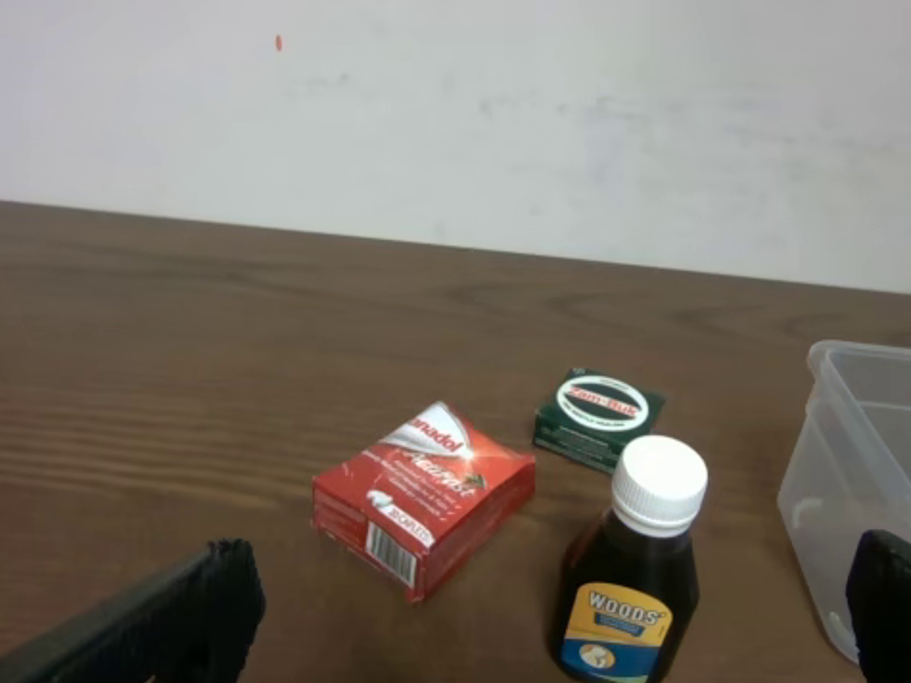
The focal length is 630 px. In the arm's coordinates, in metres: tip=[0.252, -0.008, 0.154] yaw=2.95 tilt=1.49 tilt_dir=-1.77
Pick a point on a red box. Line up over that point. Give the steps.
Red box: pixel (413, 501)
Spot straight below the gripper: below the picture
Gap right in the picture ≈ -0.038 m
Gap up in the picture ≈ 0.140 m
Picture right, in the arm's axes = (cos(yaw), sin(yaw)) = (cos(2.95), sin(2.95)) = (-0.982, 0.190)
Picture up, in the arm's axes = (-sin(yaw), cos(yaw)) = (-0.190, -0.982)
Move = gap right * picture right + gap up * picture up = -0.038 * (-0.982, 0.190) + 0.140 * (-0.190, -0.982) = (0.011, -0.145) m
New position = tip + move = (0.252, -0.008) + (0.011, -0.145) = (0.263, -0.153) m
Distance to move = sqrt(0.011^2 + (-0.145)^2) = 0.145 m
Lined up before the move (within 0.02 m)? 0.145 >= 0.02, so no
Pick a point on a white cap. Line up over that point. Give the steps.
White cap: pixel (660, 476)
Spot straight below the gripper: below the picture
Gap right in the picture ≈ 0.048 m
Gap up in the picture ≈ 0.089 m
Picture right, in the arm's axes = (cos(yaw), sin(yaw)) = (cos(2.95), sin(2.95)) = (-0.982, 0.190)
Picture up, in the arm's axes = (-sin(yaw), cos(yaw)) = (-0.190, -0.982)
Move = gap right * picture right + gap up * picture up = 0.048 * (-0.982, 0.190) + 0.089 * (-0.190, -0.982) = (-0.064, -0.078) m
New position = tip + move = (0.252, -0.008) + (-0.064, -0.078) = (0.188, -0.086) m
Distance to move = sqrt((-0.064)^2 + (-0.078)^2) = 0.101 m
Lined up before the move (within 0.02 m)? 0.101 >= 0.02, so no
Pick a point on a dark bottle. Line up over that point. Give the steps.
Dark bottle: pixel (626, 601)
Spot straight below the gripper: below the picture
Gap right in the picture ≈ 0.047 m
Gap up in the picture ≈ 0.079 m
Picture right, in the arm's axes = (cos(yaw), sin(yaw)) = (cos(2.95), sin(2.95)) = (-0.982, 0.190)
Picture up, in the arm's axes = (-sin(yaw), cos(yaw)) = (-0.190, -0.982)
Move = gap right * picture right + gap up * picture up = 0.047 * (-0.982, 0.190) + 0.079 * (-0.190, -0.982) = (-0.061, -0.069) m
New position = tip + move = (0.252, -0.008) + (-0.061, -0.069) = (0.191, -0.077) m
Distance to move = sqrt((-0.061)^2 + (-0.069)^2) = 0.092 m
Lined up before the move (within 0.02 m)? 0.092 >= 0.02, so no
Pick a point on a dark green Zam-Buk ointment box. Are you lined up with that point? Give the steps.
Dark green Zam-Buk ointment box: pixel (601, 411)
Spot straight below the gripper: below the picture
Gap right in the picture ≈ 0.056 m
Gap up in the picture ≈ 0.235 m
Picture right, in the arm's axes = (cos(yaw), sin(yaw)) = (cos(2.95), sin(2.95)) = (-0.982, 0.190)
Picture up, in the arm's axes = (-sin(yaw), cos(yaw)) = (-0.190, -0.982)
Move = gap right * picture right + gap up * picture up = 0.056 * (-0.982, 0.190) + 0.235 * (-0.190, -0.982) = (-0.100, -0.220) m
New position = tip + move = (0.252, -0.008) + (-0.100, -0.220) = (0.152, -0.228) m
Distance to move = sqrt((-0.100)^2 + (-0.220)^2) = 0.242 m
Lined up (within 0.02 m)? 0.242 >= 0.02, so no
